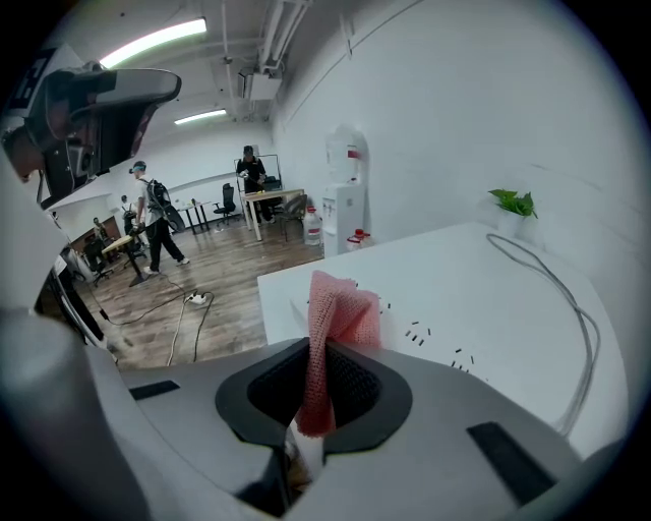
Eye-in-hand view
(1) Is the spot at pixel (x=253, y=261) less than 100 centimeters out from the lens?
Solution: no
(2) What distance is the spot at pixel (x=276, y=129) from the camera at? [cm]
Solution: 334.8 centimeters.
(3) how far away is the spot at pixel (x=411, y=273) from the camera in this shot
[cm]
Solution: It's roughly 24.3 centimeters from the lens.
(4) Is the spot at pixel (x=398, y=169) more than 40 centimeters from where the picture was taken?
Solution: yes
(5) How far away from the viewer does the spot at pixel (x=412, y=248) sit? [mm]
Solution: Looks like 320 millimeters.
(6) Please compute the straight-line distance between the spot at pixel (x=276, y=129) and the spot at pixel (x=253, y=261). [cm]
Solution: Straight line: 385.4 centimeters.
